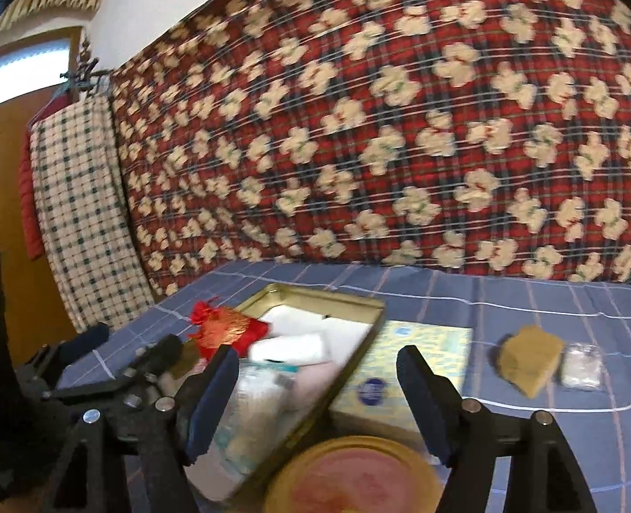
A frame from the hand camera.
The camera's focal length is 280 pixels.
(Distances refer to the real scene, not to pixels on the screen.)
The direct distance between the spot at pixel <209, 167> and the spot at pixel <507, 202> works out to 0.641 metres.
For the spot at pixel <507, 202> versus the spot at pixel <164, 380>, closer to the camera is the spot at pixel <164, 380>.
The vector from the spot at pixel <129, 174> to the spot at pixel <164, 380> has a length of 1.023 metres.
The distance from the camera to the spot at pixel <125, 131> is 0.766 metres.
